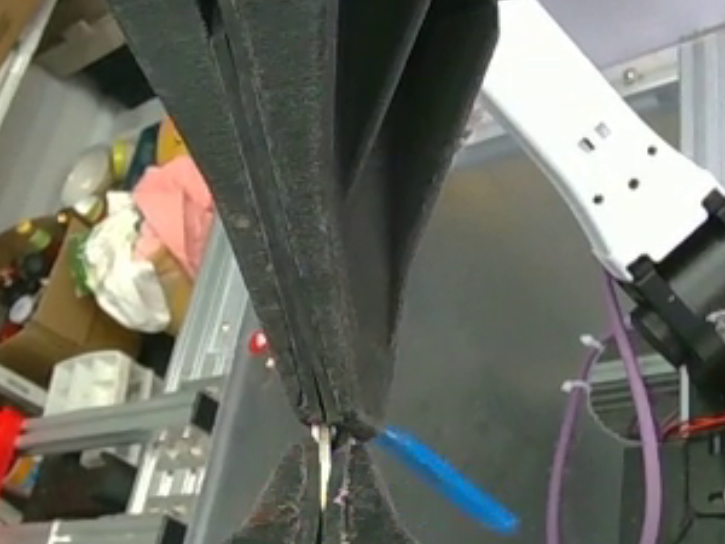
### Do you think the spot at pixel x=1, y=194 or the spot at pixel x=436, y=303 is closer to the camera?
The spot at pixel x=436, y=303.

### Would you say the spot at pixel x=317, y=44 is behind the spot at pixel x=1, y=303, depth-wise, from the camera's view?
Nope.

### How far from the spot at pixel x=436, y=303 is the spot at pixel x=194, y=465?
About 25.7 cm.

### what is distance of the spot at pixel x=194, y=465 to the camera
About 81.7 cm.

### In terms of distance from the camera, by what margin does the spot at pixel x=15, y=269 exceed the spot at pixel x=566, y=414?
About 154.8 cm.

